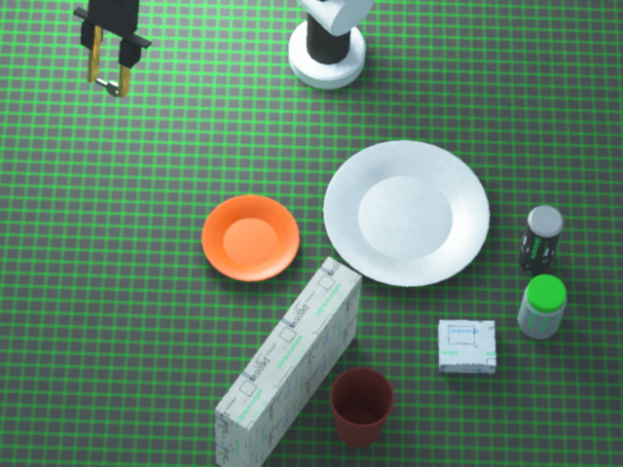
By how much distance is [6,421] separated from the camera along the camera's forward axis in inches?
119.14

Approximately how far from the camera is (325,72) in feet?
10.768

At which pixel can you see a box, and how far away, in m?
(288,368), 2.862 m

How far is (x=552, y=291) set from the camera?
9.964 ft

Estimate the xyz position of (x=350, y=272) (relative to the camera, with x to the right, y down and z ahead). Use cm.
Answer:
(5.6, 5.6, 293.4)

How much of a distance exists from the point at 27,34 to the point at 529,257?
88.6cm

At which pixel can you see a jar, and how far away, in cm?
[542,306], 302.5 cm

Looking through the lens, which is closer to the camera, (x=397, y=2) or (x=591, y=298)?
(x=591, y=298)

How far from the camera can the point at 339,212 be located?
10.463 ft

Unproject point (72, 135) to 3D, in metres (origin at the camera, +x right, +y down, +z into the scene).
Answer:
(-0.374, -0.153, 3.255)

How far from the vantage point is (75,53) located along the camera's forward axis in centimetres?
332.6

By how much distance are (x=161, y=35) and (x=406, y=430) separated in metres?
0.779

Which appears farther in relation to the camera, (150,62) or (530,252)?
(150,62)

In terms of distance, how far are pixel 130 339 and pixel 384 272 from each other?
0.394 meters

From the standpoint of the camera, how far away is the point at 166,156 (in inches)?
127.66

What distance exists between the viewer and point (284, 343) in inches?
113.36

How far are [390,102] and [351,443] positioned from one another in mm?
594

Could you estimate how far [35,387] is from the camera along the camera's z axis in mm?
3053
